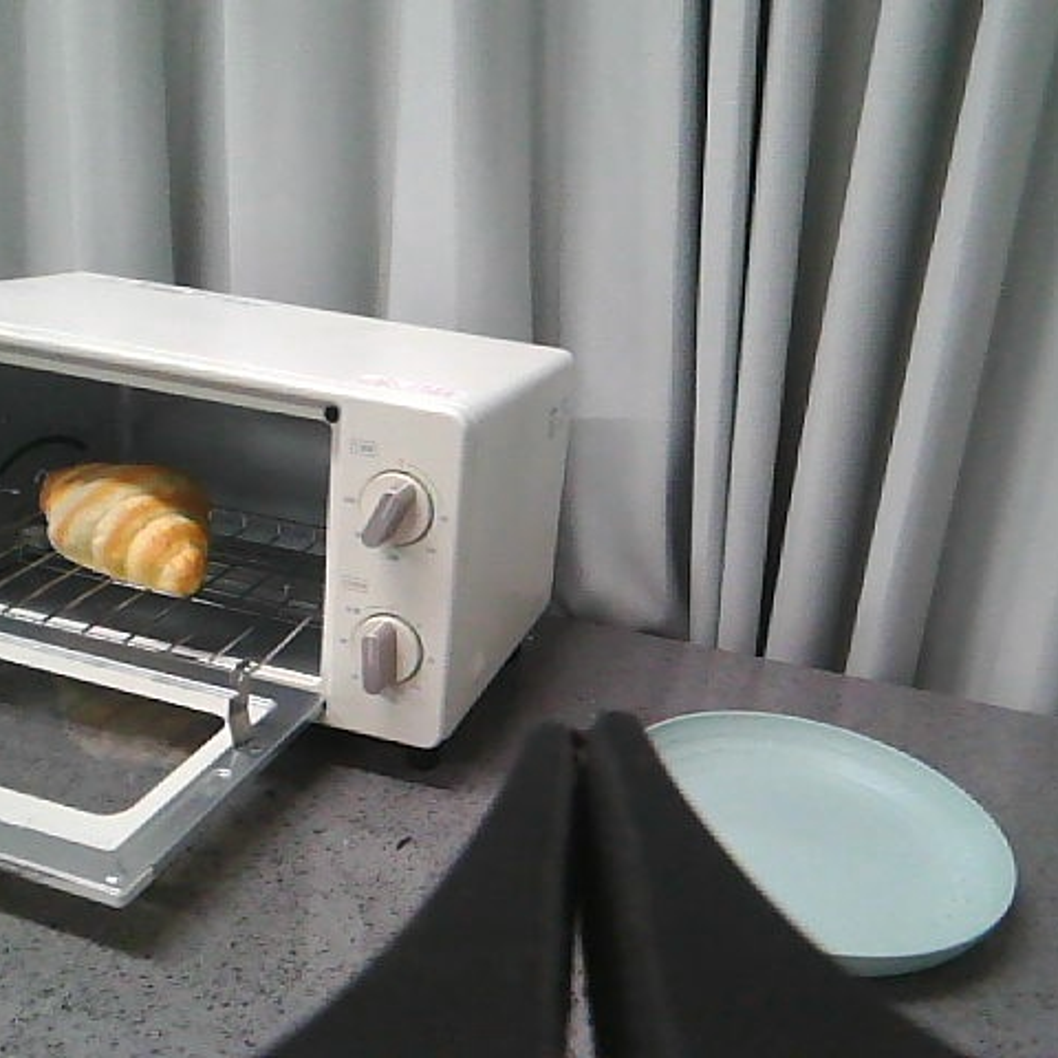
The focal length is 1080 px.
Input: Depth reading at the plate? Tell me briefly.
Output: That's 0.550 metres.
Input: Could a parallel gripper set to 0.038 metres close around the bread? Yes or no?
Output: No
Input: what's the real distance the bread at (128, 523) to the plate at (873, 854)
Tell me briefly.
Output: It comes to 0.425 metres.
